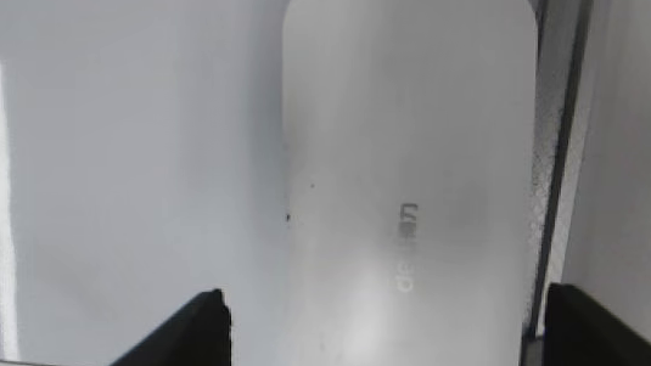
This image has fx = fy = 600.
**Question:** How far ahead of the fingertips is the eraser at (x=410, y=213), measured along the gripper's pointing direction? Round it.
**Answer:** 3 centimetres.

